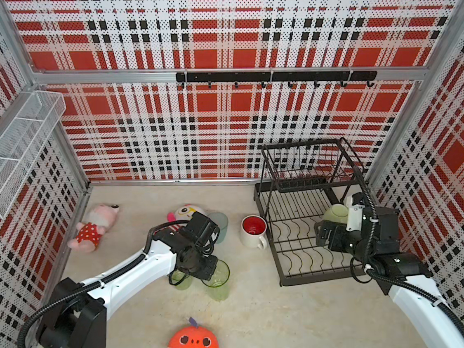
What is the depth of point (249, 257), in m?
1.010
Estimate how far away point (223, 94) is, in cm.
98.7
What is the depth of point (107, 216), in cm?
104.4
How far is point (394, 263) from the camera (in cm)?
54.9
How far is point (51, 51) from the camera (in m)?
0.875
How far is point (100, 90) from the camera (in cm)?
96.1
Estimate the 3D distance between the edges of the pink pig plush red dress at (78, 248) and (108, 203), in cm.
18.4
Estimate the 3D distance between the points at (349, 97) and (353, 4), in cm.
27.6
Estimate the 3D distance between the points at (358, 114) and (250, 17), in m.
0.508
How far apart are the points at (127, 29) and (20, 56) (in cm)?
31.6
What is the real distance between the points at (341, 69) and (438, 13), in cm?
26.1
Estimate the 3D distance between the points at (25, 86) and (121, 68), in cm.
29.0
